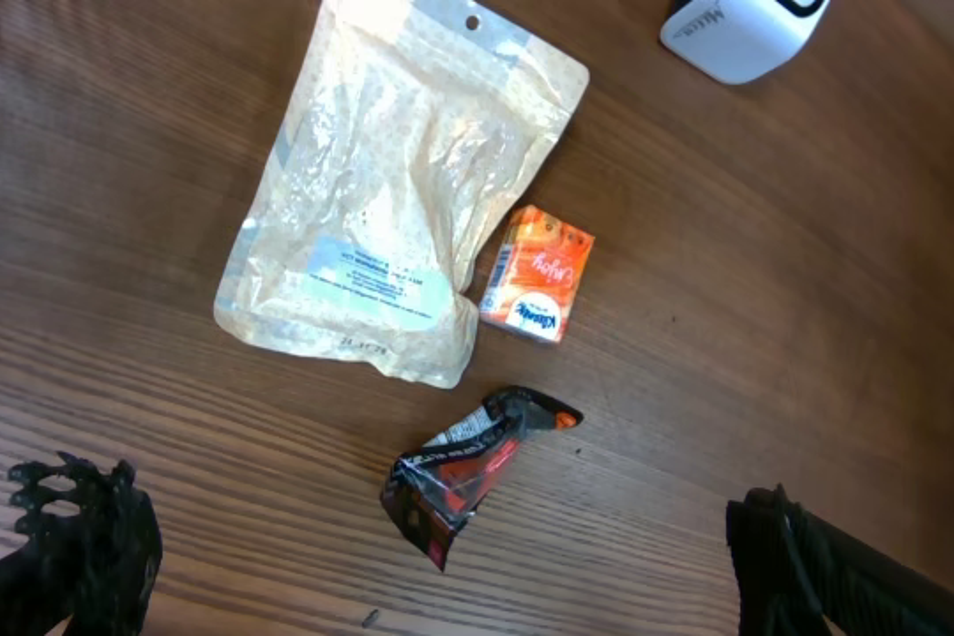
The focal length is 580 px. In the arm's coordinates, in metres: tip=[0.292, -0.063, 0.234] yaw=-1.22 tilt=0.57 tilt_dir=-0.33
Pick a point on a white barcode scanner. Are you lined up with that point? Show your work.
White barcode scanner: pixel (737, 36)
Spot straight below the gripper: (284, 365)
Offset right in the picture ≈ 0.291 m
Offset up in the picture ≈ 0.222 m
Picture right, in the arm's axes = (cos(yaw), sin(yaw)) = (cos(-1.22), sin(-1.22)) = (0.344, -0.939)
Picture up, in the arm's axes = (-sin(yaw), cos(yaw)) = (0.939, 0.344)
Move = offset right · picture right + offset up · picture up = 0.291 · (0.344, -0.939) + 0.222 · (0.939, 0.344) = (0.309, -0.197) m
Goal = tip + move = (0.292, -0.063) + (0.309, -0.197) = (0.601, -0.260) m
Distance to move = √(0.309² + (-0.197)²) = 0.366 m
Lined up (within 0.02 m)? 0.366 ≥ 0.02, so no
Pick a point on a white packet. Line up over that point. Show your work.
White packet: pixel (435, 99)
Spot straight below the gripper: (284, 365)
Offset right in the picture ≈ 0.078 m
Offset up in the picture ≈ 0.151 m
Picture right, in the arm's axes = (cos(yaw), sin(yaw)) = (cos(-1.22), sin(-1.22)) = (0.344, -0.939)
Picture up, in the arm's axes = (-sin(yaw), cos(yaw)) = (0.939, 0.344)
Move = offset right · picture right + offset up · picture up = 0.078 · (0.344, -0.939) + 0.151 · (0.939, 0.344) = (0.169, -0.021) m
Goal = tip + move = (0.292, -0.063) + (0.169, -0.021) = (0.461, -0.084) m
Distance to move = √(0.169² + (-0.021)²) = 0.170 m
Lined up already (within 0.02 m)? 0.170 ≥ 0.02, so no
